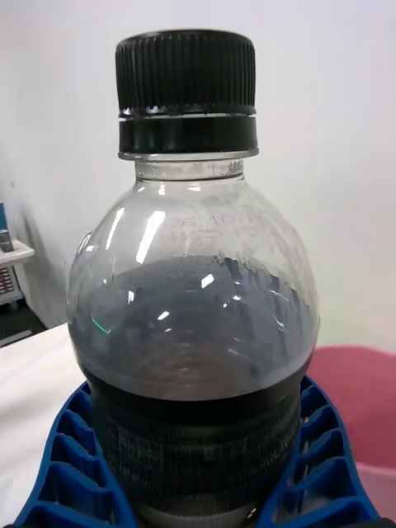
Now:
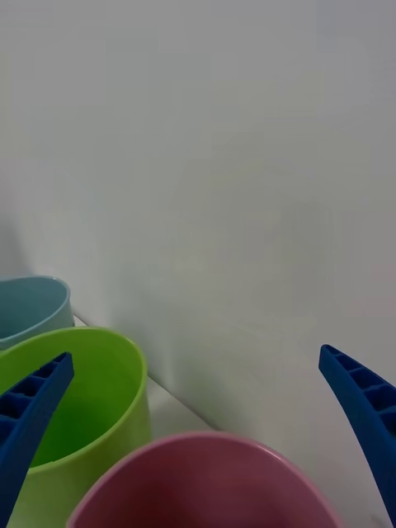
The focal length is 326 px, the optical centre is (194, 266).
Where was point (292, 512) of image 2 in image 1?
out of view
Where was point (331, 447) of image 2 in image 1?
out of view
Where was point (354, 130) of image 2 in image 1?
out of view
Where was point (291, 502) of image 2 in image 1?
out of view
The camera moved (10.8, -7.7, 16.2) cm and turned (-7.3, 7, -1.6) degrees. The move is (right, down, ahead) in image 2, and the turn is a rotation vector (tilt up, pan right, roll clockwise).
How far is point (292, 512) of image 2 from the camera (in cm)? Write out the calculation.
Same point in image 1: out of view, so can't triangulate
Depth ≈ 21.8 cm
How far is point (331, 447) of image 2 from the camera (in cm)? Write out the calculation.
Same point in image 1: out of view, so can't triangulate
Depth ≈ 34.2 cm
